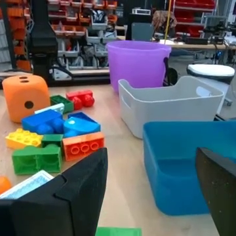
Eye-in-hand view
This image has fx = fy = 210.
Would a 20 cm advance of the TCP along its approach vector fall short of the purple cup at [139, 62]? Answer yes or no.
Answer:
Yes
